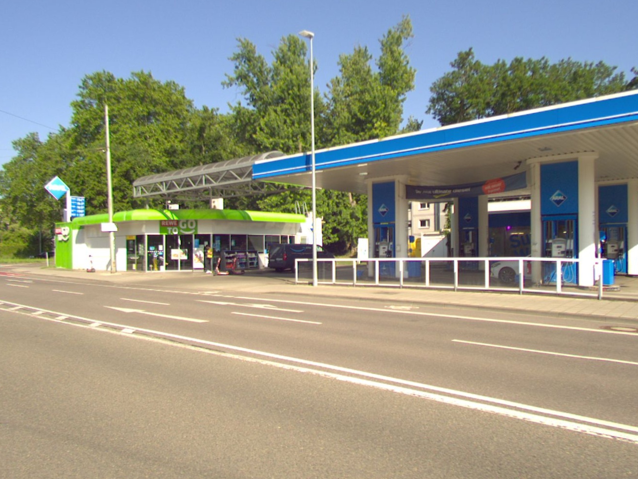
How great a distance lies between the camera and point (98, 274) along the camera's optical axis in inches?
1269

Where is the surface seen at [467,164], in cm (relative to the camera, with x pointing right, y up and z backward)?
(602, 297, -1974)

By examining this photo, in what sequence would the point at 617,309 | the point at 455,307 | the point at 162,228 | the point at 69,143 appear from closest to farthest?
1. the point at 617,309
2. the point at 455,307
3. the point at 162,228
4. the point at 69,143

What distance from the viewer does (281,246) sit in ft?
104

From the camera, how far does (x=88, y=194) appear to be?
48331 millimetres

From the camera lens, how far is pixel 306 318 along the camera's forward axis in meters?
10.7

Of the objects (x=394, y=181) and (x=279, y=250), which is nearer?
(x=394, y=181)

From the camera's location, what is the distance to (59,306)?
44.3ft

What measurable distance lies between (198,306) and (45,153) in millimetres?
65753

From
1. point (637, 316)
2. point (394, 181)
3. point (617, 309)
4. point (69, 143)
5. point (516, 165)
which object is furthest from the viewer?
point (69, 143)

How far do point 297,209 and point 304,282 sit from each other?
79.2 feet

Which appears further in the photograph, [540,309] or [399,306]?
[399,306]

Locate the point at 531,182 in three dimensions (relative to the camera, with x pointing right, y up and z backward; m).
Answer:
(7.94, 2.08, -18.27)

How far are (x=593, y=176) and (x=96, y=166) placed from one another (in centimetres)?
4645

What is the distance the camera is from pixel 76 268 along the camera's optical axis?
3815 cm

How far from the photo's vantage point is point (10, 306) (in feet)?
44.0

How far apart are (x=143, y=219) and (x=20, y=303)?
16649mm

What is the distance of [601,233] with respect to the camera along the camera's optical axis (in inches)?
663

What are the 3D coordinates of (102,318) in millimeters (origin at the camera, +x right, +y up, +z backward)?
(-4808, -1710, -10791)

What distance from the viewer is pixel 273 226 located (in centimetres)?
3580

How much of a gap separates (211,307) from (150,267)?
64.4ft

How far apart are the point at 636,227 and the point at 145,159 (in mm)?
48317

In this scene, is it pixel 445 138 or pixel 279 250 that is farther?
pixel 279 250
